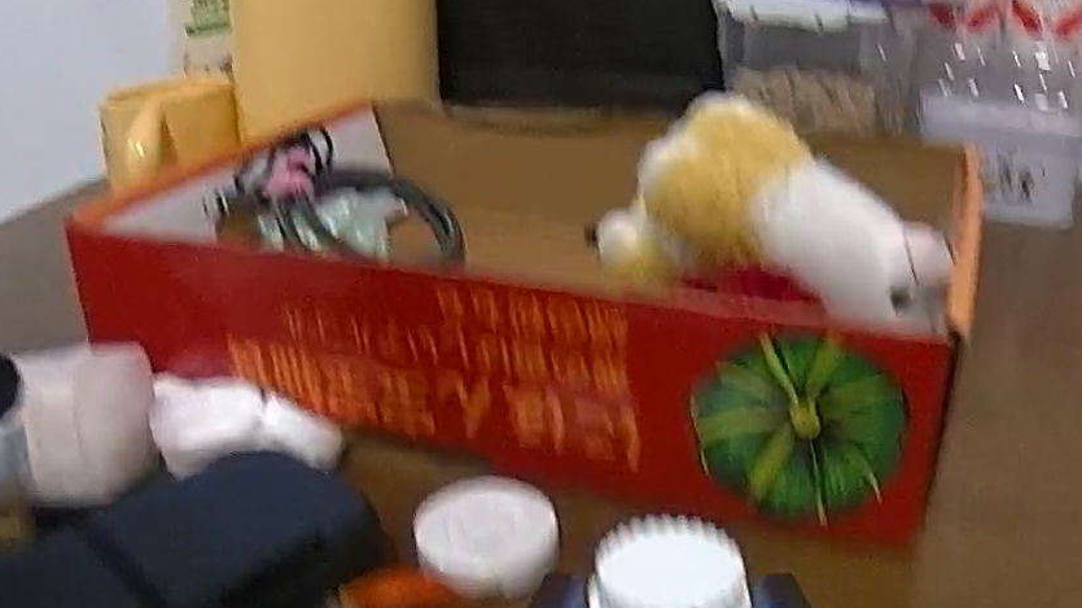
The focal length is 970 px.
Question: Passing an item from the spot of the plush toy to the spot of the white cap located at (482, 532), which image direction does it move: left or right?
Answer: left

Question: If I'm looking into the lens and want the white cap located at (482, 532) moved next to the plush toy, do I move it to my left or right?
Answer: left

